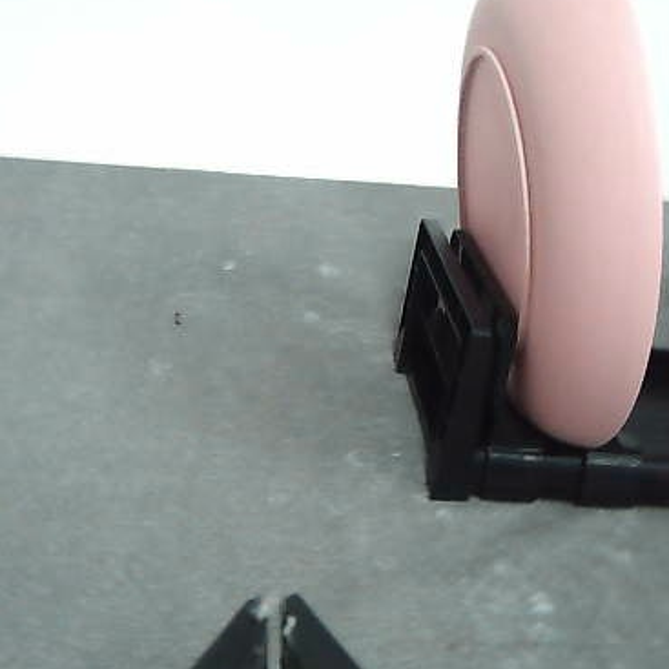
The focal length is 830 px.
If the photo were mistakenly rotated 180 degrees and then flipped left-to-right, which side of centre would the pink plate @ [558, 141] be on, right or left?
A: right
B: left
A

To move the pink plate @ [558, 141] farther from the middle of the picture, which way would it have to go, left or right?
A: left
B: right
B

